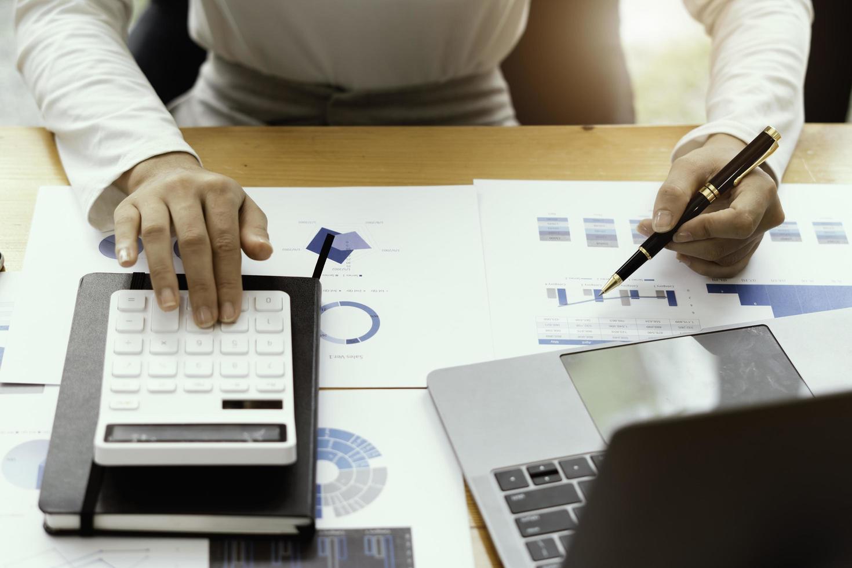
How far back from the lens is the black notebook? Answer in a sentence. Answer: From the look of it, the black notebook is 58cm from the camera.
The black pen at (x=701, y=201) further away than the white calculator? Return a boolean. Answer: True
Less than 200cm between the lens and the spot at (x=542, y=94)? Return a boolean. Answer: True
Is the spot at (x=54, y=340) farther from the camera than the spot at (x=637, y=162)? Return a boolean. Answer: False
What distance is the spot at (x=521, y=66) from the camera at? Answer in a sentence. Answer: From the viewpoint of this photo, the spot at (x=521, y=66) is 105cm away.
